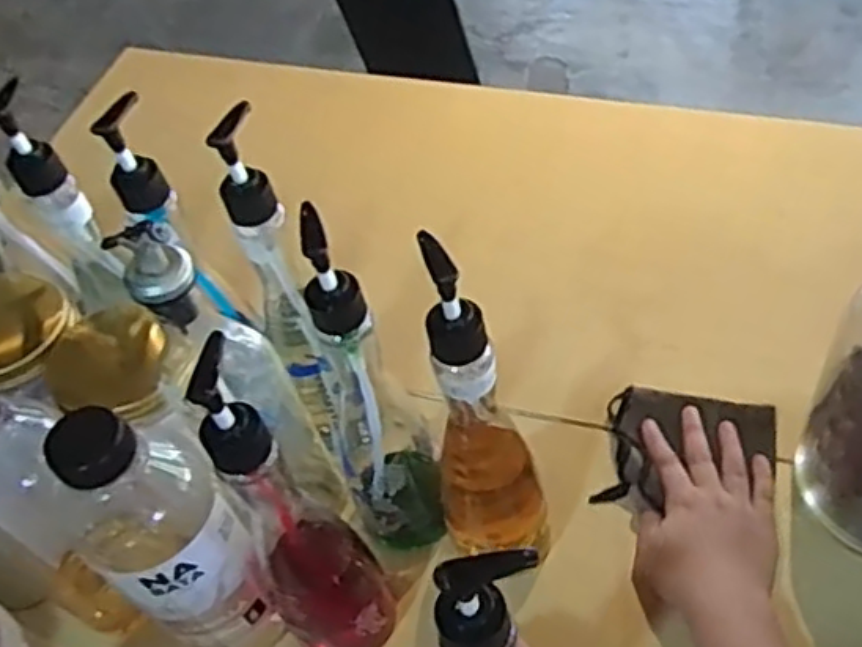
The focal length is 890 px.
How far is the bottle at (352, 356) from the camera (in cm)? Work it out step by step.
Opposite edges: (303, 202), (420, 550)
Physical size ~ 22.5 cm
Apparent size = sqrt((420 - 303)**2 + (550 - 202)**2) = 367 px
Distance from the camera = focal length * physical size / apparent size = 890 * 22.5 / 367 = 54.6 cm
